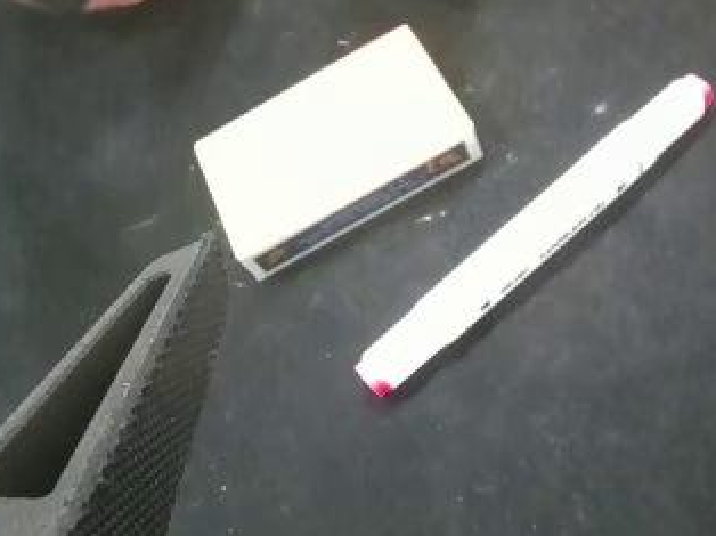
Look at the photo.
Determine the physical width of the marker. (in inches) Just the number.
0.7
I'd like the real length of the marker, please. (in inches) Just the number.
5.9
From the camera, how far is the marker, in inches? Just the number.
9.4
